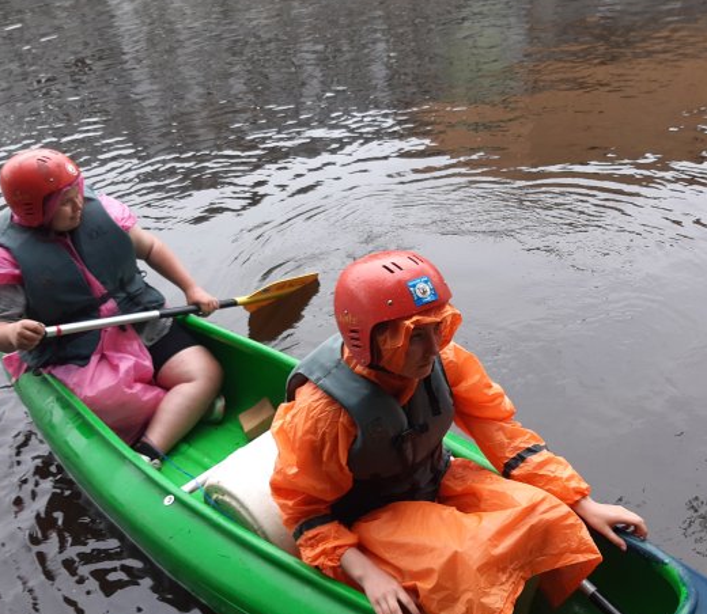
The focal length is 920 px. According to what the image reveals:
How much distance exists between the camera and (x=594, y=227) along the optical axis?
7004 millimetres

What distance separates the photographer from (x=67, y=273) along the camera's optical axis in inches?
181

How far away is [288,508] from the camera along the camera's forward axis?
120 inches

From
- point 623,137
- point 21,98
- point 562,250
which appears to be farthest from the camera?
point 21,98

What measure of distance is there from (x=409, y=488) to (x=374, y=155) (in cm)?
613

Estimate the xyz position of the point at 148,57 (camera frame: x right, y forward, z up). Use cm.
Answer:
(-304, 1380, 370)

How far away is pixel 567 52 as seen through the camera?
38.4 feet

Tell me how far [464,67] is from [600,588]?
9.23m

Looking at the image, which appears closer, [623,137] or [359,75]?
[623,137]

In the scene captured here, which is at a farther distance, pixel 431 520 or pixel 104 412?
pixel 104 412

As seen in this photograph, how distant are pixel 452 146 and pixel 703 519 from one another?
545cm

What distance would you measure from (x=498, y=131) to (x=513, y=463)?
6.31 metres

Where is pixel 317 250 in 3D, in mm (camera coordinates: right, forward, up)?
(-284, 7252, 442)

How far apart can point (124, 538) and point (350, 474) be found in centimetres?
194

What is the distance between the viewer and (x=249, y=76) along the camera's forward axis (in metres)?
12.3

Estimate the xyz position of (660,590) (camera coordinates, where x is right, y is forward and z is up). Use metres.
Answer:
(1.06, 3.15, -0.98)

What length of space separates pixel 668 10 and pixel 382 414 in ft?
40.1

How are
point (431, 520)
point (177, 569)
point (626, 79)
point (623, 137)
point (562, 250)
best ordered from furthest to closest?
point (626, 79) > point (623, 137) > point (562, 250) > point (177, 569) > point (431, 520)

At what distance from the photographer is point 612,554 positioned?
10.6 feet

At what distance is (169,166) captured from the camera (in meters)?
9.38

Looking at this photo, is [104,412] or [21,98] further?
[21,98]

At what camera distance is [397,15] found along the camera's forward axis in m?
15.0

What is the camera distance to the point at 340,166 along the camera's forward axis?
8.85 m
